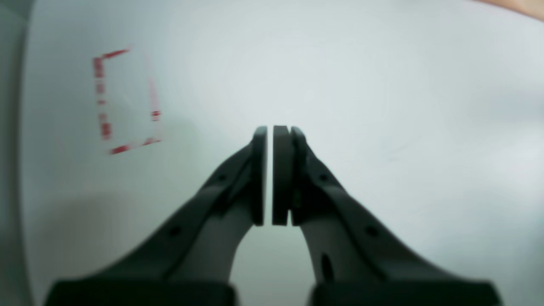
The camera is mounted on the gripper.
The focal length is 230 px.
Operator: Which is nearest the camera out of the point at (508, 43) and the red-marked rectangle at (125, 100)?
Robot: the point at (508, 43)
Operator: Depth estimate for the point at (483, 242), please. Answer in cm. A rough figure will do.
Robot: roughly 23 cm
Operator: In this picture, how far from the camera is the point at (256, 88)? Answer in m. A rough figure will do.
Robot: roughly 0.30 m
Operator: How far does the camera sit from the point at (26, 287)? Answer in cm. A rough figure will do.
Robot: roughly 30 cm
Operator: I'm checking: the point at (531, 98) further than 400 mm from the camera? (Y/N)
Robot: N
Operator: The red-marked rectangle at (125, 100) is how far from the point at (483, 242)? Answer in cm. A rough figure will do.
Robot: roughly 47 cm
